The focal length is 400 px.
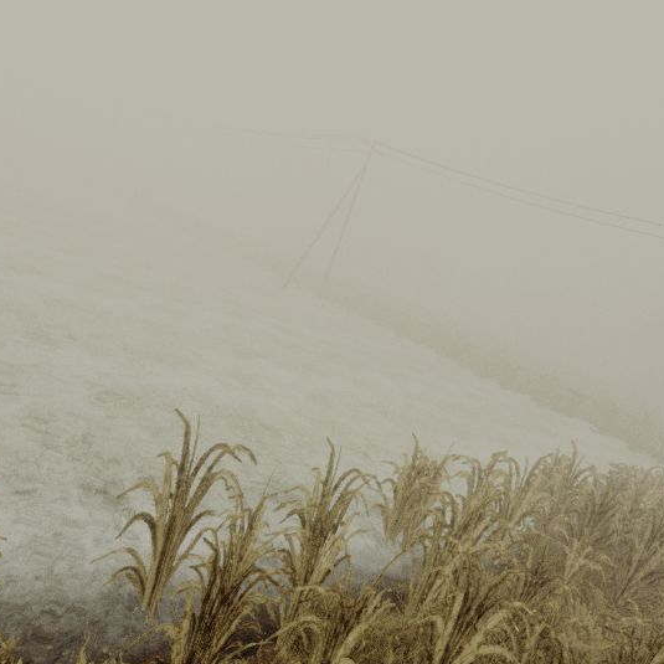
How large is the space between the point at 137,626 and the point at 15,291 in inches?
417

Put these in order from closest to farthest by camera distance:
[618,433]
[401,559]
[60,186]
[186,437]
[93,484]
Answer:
[186,437] < [93,484] < [401,559] < [618,433] < [60,186]

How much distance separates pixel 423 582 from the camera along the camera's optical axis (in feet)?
14.8

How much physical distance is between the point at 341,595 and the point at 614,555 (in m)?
6.23

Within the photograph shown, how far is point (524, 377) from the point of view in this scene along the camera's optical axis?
86.6 feet

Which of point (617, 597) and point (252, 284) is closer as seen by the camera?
point (617, 597)

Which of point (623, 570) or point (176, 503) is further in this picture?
point (623, 570)

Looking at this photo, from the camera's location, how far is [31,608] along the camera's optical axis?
139 inches

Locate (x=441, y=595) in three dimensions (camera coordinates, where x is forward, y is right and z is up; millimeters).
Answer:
(4872, 1363, -3276)

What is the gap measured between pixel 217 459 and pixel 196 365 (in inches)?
297

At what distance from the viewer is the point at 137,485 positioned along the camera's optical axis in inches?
129

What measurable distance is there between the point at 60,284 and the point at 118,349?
480 cm

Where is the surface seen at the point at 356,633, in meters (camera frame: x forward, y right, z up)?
(2.69, 0.17, -2.06)

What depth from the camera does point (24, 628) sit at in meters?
3.35

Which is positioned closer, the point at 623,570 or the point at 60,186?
the point at 623,570

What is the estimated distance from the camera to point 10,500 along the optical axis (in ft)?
15.2

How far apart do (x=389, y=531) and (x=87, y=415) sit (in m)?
5.34

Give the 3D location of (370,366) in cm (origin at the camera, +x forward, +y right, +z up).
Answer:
(1900, 186, -168)

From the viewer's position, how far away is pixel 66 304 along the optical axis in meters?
11.4

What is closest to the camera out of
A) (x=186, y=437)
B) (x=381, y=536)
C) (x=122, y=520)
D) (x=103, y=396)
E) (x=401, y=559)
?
(x=186, y=437)
